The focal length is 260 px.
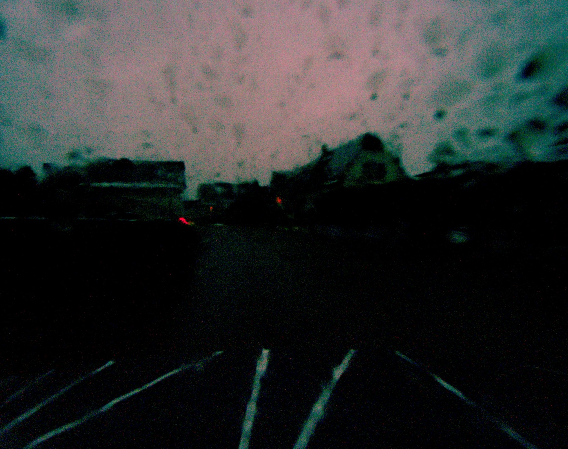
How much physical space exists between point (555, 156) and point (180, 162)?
36999mm

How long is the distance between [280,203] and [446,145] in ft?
71.8

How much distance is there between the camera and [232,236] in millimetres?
24445

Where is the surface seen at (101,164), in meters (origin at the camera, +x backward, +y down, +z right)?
(-32.23, -7.95, -24.36)

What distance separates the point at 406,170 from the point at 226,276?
66.7 feet

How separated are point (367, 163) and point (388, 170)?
210 cm

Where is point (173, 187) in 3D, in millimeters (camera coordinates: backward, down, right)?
(-30632, -4460, -13788)

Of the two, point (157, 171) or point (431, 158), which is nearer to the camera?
point (431, 158)

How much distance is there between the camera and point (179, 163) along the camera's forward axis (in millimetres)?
35465

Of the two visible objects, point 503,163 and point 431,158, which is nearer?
point 431,158

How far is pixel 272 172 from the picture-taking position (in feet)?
209

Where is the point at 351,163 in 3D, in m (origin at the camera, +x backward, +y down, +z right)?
(-21.91, -5.12, 5.54)

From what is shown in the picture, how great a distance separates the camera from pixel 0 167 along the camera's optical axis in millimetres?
18331

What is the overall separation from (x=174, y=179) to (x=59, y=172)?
79.9ft

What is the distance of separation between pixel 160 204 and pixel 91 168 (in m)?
9.49

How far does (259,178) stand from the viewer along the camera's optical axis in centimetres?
4851

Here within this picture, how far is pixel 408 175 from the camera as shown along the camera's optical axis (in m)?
22.9

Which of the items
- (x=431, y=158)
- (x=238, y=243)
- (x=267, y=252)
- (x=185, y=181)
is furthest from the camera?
(x=185, y=181)

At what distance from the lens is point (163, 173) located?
32306 mm

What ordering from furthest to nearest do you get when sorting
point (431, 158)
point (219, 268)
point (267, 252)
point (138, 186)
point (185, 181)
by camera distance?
point (185, 181), point (138, 186), point (431, 158), point (267, 252), point (219, 268)

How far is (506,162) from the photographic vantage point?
123 feet
